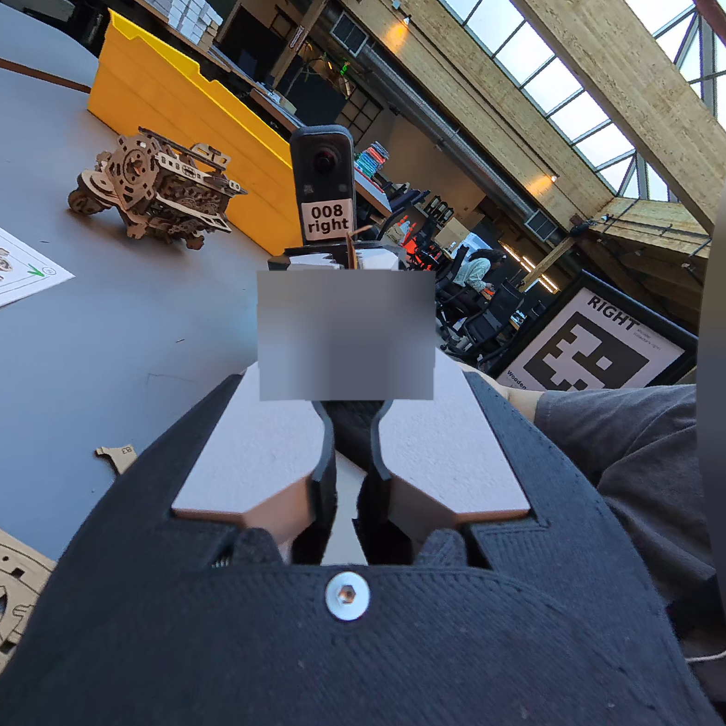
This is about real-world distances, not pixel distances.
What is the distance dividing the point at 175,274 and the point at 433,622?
0.311m

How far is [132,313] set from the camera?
0.232 m

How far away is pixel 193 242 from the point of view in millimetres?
322

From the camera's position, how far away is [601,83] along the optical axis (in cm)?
332.5

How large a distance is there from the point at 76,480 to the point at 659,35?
6442mm

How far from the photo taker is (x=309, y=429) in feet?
0.267

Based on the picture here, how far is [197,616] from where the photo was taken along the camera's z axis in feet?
0.166

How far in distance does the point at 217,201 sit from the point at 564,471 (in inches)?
12.74

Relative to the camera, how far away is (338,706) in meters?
0.044

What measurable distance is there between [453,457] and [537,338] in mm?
783

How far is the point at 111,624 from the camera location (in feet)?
0.165

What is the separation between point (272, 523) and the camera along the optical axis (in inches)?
2.72

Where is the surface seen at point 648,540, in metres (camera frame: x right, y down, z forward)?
(0.217, 0.132, 0.297)

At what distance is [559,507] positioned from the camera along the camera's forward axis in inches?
2.64

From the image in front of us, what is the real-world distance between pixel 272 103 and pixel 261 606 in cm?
185.1

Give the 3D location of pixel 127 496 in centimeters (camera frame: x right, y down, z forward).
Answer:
(-4.3, 2.4, 6.9)

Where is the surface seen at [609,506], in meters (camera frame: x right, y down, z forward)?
(0.206, 0.117, 0.324)

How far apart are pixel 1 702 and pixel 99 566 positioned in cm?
1.5
